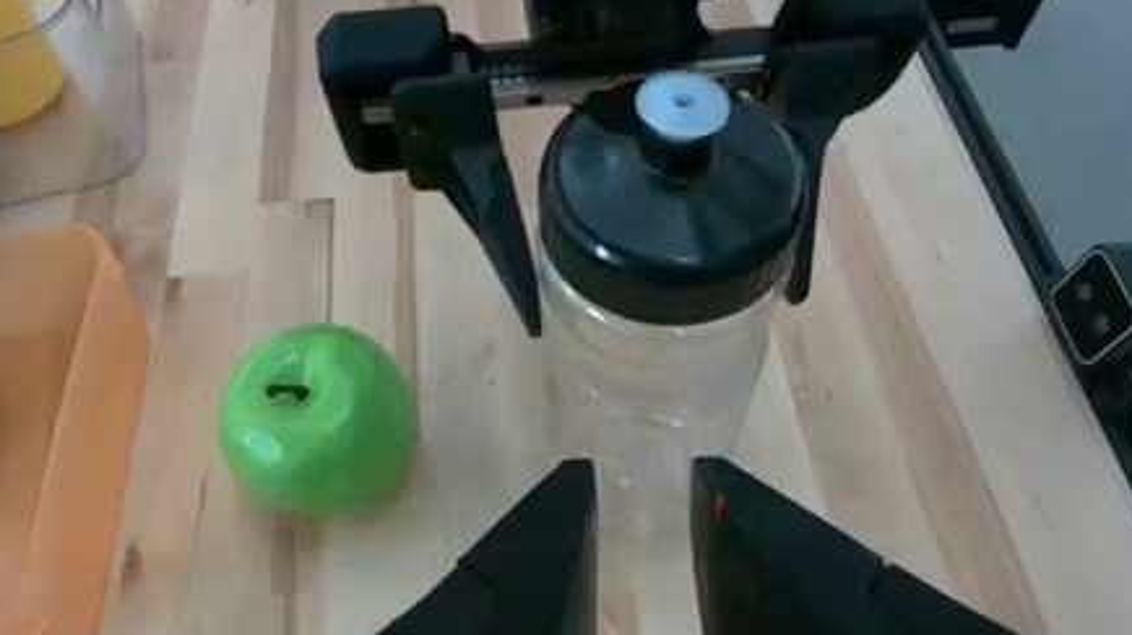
If a marble started at the apple @ (x=316, y=402) and rolled straight toward the right edge of the photo, would it cross the photo's centre line?
A) no B) yes
Answer:
B) yes
If a photographer sorted just the black lid @ (x=675, y=167) and the apple @ (x=316, y=402) into near and far layers, would the apple @ (x=316, y=402) go in the background or the foreground?
A) the foreground B) the background
Answer:
B) the background
An arrow drawn on the photo from the apple @ (x=316, y=402) to the black lid @ (x=675, y=167) points which way horizontally, right or left?
A) left B) right
Answer:
B) right
